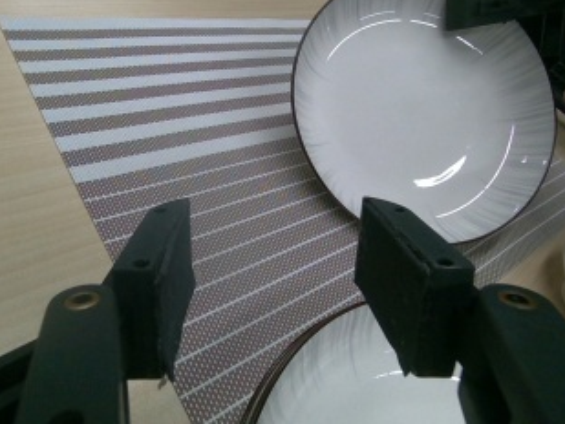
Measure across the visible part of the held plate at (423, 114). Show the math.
Physical size ≈ 17.8 cm
Edge pixels: (295, 114), (554, 114)
Size in pixels = 554 - 295 = 259 px
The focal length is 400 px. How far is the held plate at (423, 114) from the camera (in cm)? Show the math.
Depth = focal length × physical size / size in pixels = 400 × 17.8 / 259 = 27.5 cm
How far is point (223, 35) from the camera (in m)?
0.34
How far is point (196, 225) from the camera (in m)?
0.21
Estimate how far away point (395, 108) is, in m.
0.27
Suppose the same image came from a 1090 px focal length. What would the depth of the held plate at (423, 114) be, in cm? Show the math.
Depth = focal length × physical size / size in pixels = 1090 × 17.8 / 259 = 74.9 cm
